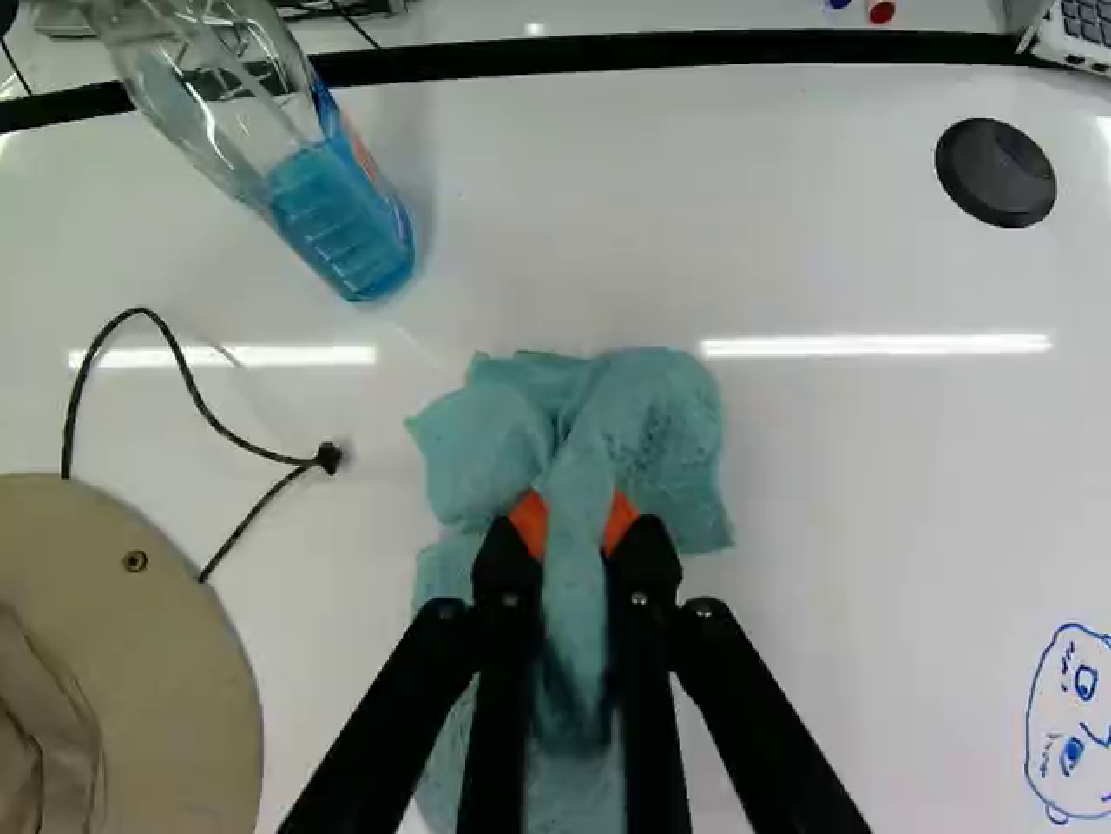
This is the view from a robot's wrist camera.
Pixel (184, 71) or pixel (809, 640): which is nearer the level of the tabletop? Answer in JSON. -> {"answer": "pixel (809, 640)"}
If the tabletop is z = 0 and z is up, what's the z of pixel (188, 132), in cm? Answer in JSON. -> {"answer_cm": 12.9}
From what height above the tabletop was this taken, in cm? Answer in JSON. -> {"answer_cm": 25.4}
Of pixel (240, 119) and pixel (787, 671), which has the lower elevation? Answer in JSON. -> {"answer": "pixel (787, 671)"}
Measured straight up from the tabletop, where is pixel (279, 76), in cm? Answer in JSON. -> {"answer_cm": 12.7}
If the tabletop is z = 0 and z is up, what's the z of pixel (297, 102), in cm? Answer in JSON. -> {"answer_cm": 11.9}
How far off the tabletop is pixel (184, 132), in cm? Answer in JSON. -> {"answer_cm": 13.0}
